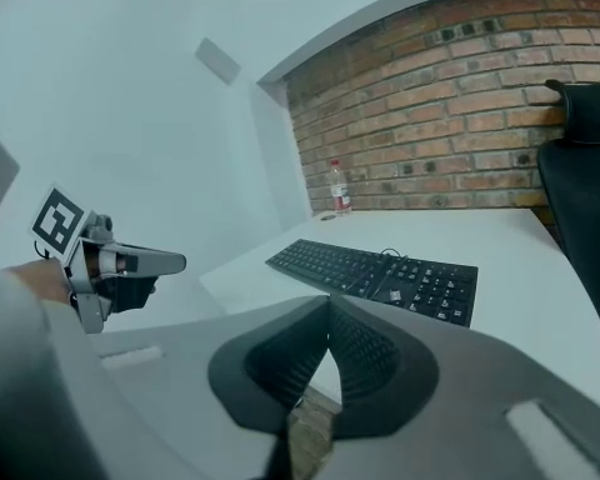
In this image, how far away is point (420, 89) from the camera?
39.1cm

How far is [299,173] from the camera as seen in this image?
2.935 feet

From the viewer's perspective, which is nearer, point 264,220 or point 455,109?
point 455,109

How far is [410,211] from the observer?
0.581 metres

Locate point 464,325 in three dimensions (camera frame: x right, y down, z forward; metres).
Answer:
(0.181, 0.108, 0.165)

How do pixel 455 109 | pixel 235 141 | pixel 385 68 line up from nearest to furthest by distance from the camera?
pixel 455 109 → pixel 385 68 → pixel 235 141

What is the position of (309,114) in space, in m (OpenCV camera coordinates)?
(0.027, -0.554, 0.726)

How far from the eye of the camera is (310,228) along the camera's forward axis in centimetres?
71.9

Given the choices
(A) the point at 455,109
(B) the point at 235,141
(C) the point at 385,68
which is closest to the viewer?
(A) the point at 455,109

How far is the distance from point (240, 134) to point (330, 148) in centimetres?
43.2

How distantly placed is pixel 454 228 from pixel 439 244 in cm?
10.0

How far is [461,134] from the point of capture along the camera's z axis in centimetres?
37.2

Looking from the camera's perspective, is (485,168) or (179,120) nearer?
(485,168)

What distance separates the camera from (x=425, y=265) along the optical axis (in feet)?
0.919

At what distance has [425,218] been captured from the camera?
0.495 m

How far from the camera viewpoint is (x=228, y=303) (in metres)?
0.400

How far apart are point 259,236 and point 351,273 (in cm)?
69.0

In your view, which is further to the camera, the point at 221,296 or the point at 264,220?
the point at 264,220

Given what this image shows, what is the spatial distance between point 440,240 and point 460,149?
308 millimetres

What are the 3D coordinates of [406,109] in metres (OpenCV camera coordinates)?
(0.335, -0.412, 0.451)

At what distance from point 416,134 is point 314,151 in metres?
0.455

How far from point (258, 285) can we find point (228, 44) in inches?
38.36

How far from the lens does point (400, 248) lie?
15.74 inches
